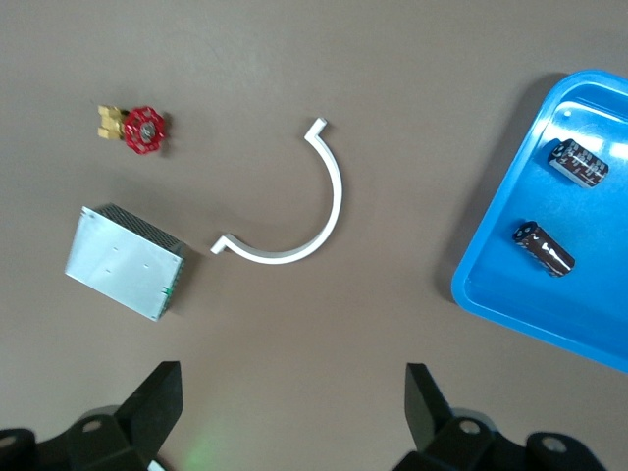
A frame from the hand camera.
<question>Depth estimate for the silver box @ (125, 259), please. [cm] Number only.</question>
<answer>45.3</answer>
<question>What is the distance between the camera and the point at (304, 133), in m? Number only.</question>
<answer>0.421</answer>
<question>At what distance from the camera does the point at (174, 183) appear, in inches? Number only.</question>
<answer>18.0</answer>
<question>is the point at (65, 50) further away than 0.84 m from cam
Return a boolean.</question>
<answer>false</answer>
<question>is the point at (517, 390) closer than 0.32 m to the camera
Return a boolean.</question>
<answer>false</answer>
